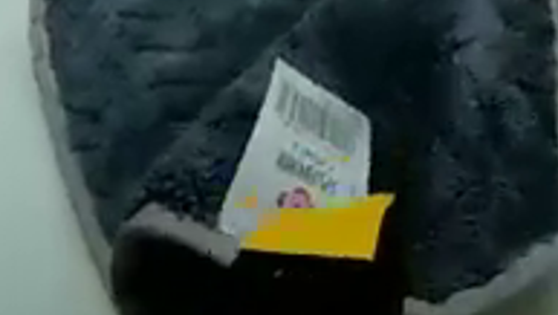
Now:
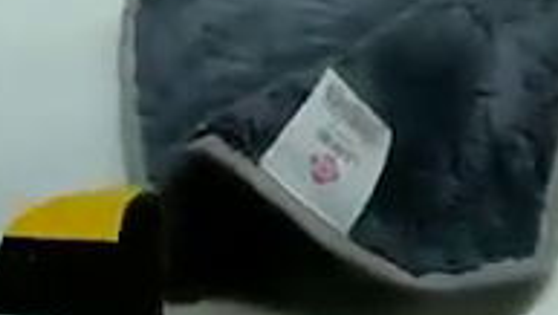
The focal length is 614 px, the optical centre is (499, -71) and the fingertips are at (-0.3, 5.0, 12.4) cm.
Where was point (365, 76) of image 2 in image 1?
[320, 61]
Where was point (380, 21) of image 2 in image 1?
out of view
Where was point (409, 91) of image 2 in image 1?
[373, 69]
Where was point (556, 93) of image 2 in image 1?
[540, 23]
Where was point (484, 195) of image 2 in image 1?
[490, 172]
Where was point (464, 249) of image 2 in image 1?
[484, 249]
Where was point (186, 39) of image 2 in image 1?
[107, 36]
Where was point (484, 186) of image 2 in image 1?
[488, 161]
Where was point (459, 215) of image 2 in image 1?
[468, 206]
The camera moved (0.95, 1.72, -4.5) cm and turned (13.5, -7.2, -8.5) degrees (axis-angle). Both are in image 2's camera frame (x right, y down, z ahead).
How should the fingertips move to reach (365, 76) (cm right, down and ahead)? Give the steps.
Match in image 1: (320, 61)
Lens distortion: small
Corrected for the turn = (320, 61) rotated by (-13.5, 7.2, 8.5) degrees = (362, 192)
Shift in y = 192 − 76 = 116 px
Pixels from centre = 192 − (-71) = 263 px
Depth = (focal length × move down − pixels from centre × move ahead) / shift = (614 × 1.72 − 263 × (-4.5)) / 116 = (1056.08 − (-1183.5)) / 116 = 2239.58 / 116 = 19.3 cm
Right of the camera ≈ -4.4 cm
Down from the camera ≈ 4.8 cm
From the fingertips = (right, down, depth) − fingertips = (-4.4, 4.8, 19.3) − (-0.3, 5.0, 12.4) = (-4.1, -0.2, 6.9) cm
Between the fingers? no
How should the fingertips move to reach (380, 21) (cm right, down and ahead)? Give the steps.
Match in image 1: out of view, so can't triangulate
Depth ≈ 28.0 cm
Right of the camera = (x − centre x) × depth / focal length = (380 − 499) × 28.0 / 614 = -5.4 cm
Down from the camera = (y − centre y) × depth / focal length = (21 − (-71)) × 28.0 / 614 = 4.2 cm
From the fingertips = (right, down, depth) − fingertips = (-5.4, 4.2, 28.0) − (-0.3, 5.0, 12.4) = (-5.1, -0.8, 15.6) cm
Between the fingers? no
